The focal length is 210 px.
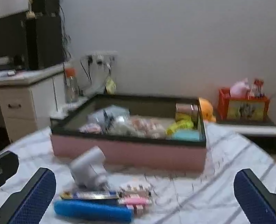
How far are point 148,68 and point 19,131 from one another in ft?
3.201

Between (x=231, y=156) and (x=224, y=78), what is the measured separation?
115.6cm

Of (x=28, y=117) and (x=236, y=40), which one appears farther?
(x=236, y=40)

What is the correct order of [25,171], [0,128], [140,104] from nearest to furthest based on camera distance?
[25,171], [140,104], [0,128]

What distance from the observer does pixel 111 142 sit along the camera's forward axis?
1.147 ft

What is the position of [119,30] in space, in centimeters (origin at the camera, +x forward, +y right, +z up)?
(141.8, -13.3, 56.7)

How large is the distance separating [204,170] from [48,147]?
0.306m

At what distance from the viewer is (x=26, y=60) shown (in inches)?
49.51

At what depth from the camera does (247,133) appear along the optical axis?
1.107m

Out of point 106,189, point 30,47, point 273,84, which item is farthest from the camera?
point 273,84

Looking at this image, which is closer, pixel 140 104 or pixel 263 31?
pixel 140 104

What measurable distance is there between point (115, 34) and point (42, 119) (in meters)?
0.761

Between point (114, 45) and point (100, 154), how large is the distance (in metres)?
1.275

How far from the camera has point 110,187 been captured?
0.301 metres

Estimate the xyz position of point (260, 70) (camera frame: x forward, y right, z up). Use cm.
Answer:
(131.7, 86.3, 29.7)

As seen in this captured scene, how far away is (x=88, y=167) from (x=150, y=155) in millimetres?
104

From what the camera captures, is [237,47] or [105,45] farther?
[105,45]

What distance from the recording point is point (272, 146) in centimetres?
111.3

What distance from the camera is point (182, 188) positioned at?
0.979ft

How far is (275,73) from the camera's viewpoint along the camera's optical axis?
129.8 centimetres

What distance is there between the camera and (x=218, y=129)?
47.2cm

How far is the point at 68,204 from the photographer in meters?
0.241

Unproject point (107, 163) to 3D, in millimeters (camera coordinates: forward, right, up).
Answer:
(365, -54, -90)
